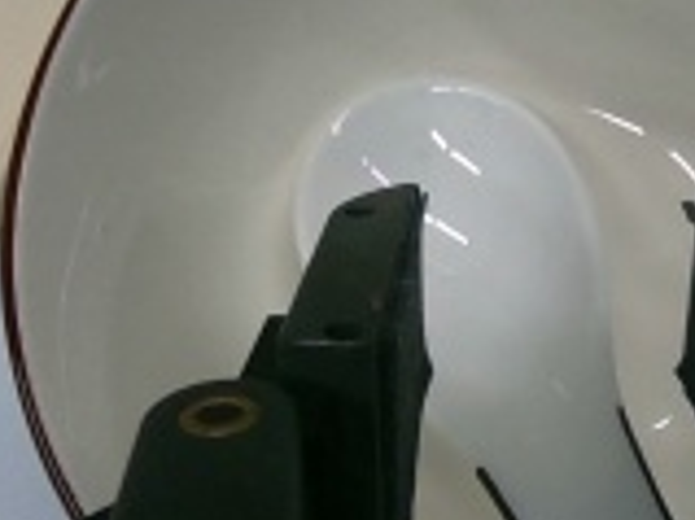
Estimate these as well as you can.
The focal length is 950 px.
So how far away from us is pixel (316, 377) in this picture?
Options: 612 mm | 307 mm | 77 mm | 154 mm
77 mm
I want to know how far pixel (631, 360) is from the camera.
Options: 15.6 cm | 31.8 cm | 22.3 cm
15.6 cm
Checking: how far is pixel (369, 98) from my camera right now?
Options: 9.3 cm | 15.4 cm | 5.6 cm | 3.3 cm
15.4 cm
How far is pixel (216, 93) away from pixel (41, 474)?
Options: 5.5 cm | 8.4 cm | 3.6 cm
8.4 cm
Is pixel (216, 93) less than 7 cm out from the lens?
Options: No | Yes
No
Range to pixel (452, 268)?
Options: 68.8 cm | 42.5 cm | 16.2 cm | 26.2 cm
16.2 cm
